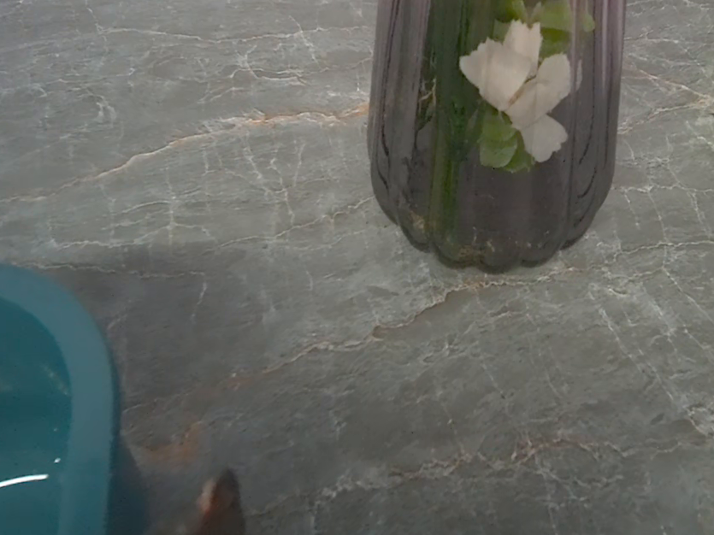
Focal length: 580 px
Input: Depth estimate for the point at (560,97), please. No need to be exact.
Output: around 167 mm
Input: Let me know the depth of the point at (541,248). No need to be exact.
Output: around 206 mm
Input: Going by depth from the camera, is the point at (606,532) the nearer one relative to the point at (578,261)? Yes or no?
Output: yes
